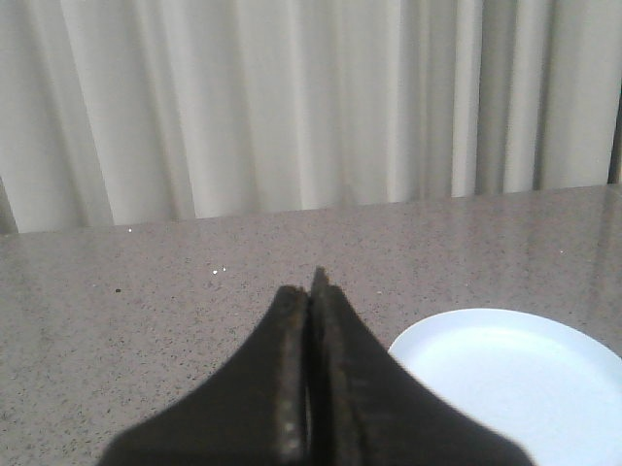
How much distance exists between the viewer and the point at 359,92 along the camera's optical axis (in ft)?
2.340

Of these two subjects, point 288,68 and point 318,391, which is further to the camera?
point 288,68

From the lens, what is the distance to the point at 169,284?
22.57 inches

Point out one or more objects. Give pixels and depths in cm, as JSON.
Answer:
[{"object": "plate", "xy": [506, 374], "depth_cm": 39.2}]

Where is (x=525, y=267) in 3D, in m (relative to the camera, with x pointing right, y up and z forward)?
(0.240, -0.063, 0.540)

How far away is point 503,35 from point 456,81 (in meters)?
0.089

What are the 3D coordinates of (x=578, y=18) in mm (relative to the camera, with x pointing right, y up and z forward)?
(377, 272, 678)

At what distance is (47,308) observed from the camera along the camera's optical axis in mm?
548

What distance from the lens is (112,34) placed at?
26.69 inches

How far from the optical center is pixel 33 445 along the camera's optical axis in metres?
0.364

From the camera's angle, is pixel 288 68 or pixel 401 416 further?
pixel 288 68

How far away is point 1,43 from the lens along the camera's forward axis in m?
0.671

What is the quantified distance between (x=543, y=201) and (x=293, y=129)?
1.263ft

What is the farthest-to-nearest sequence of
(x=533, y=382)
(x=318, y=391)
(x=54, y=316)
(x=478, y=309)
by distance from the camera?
(x=54, y=316) > (x=478, y=309) > (x=533, y=382) > (x=318, y=391)

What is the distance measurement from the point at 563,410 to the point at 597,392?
3.5cm

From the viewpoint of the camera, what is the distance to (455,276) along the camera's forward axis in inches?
21.11

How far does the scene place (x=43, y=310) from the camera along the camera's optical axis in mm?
547

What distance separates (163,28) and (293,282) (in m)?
0.402
